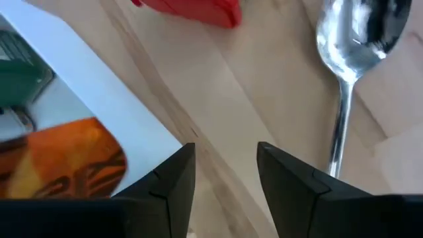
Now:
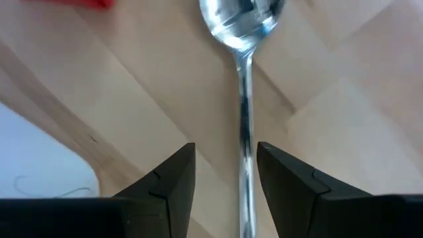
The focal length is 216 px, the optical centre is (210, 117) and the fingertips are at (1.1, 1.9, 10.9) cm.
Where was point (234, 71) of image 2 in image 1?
[335, 93]
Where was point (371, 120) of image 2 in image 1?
out of view
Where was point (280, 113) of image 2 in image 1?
[370, 137]
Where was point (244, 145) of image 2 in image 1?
[331, 160]
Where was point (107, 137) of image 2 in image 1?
[206, 133]
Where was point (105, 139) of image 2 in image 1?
[205, 136]
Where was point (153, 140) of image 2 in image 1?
[246, 142]
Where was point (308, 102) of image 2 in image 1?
[401, 132]
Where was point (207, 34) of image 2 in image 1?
[318, 61]
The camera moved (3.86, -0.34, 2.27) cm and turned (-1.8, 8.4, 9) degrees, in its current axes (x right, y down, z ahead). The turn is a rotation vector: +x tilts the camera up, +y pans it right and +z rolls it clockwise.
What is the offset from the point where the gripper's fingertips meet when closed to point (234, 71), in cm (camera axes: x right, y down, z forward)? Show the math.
Same point in image 1: (335, 93)
Lens distortion: small
Corrected for the turn = (335, 93) rotated by (1.8, -8.4, -9) degrees = (291, 72)
Disparity in x = 291 - 234 = 57 px
Pixels from centre = 291 - 210 = 81 px
Depth = (focal length × move right - pixels from centre × move ahead) / disparity = (216 × 3.86 - 81 × 2.27) / 57 = (833.76 - 183.87) / 57 = 649.89 / 57 = 11.4 cm
Right of the camera = (x - centre x) × depth / focal length = (234 - 210) × 11.4 / 216 = 1.3 cm
Down from the camera = (y - centre y) × depth / focal length = (71 - 117) × 11.4 / 216 = -2.4 cm
Offset = (right, down, depth) - fingertips = (1.3, -2.4, 11.4) - (1.1, 1.9, 10.9) = (0.2, -4.3, 0.5) cm
Between the fingers? no
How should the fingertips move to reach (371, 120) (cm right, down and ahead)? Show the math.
Same point in image 1: out of view, so can't triangulate
Depth by eye ≈ 11.5 cm
Right of the camera = (x - centre x) × depth / focal length = (371 - 210) × 11.5 / 216 = 8.6 cm
Down from the camera = (y - centre y) × depth / focal length = (120 - 117) × 11.5 / 216 = 0.2 cm
Offset = (right, down, depth) - fingertips = (8.6, 0.2, 11.5) - (1.1, 1.9, 10.9) = (7.5, -1.7, 0.6) cm
Between the fingers? no
